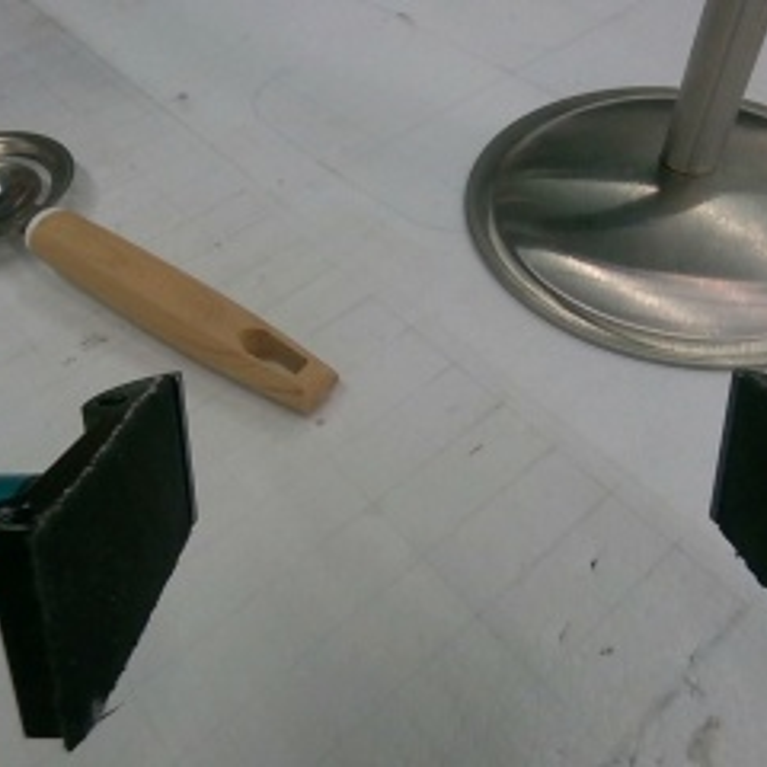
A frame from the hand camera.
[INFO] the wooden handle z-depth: 8.4 inches
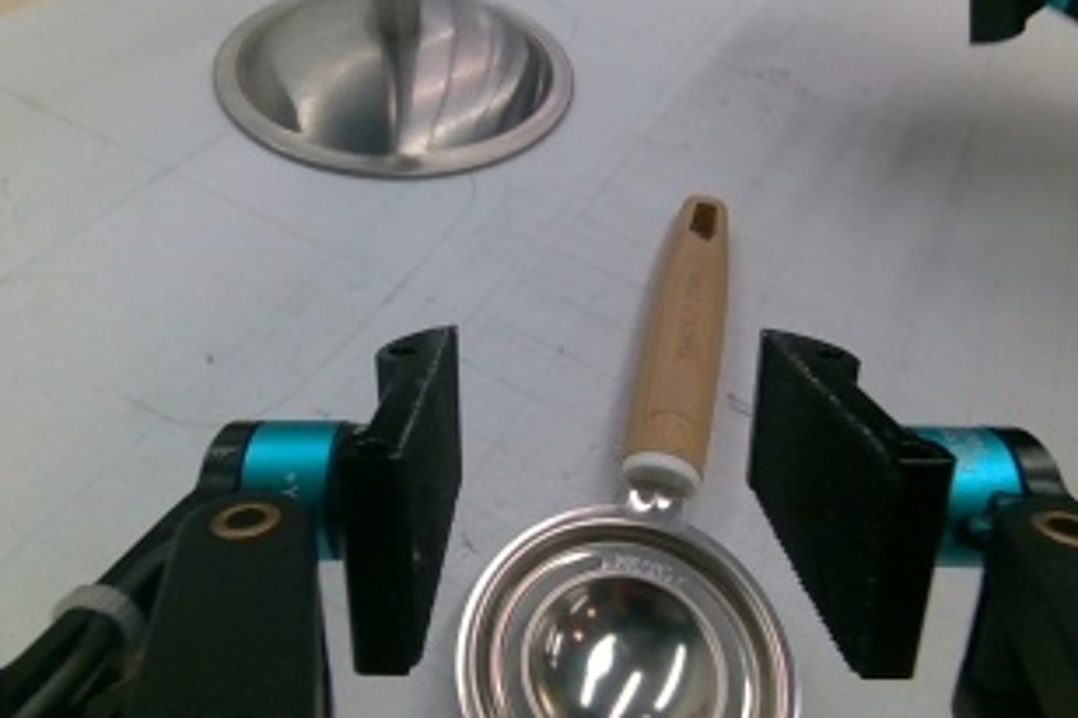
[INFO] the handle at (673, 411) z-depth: 7.9 inches
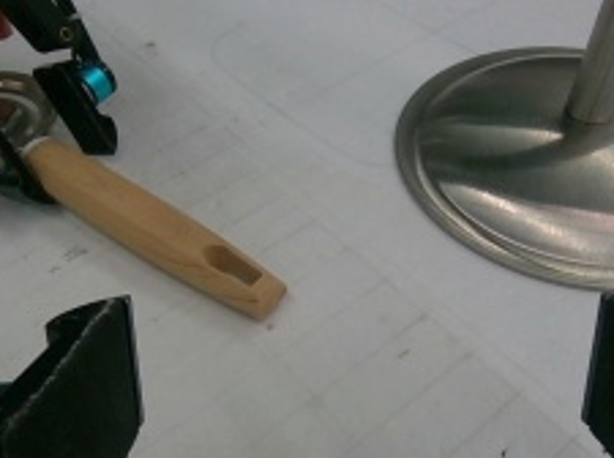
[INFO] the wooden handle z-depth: 8.3 inches
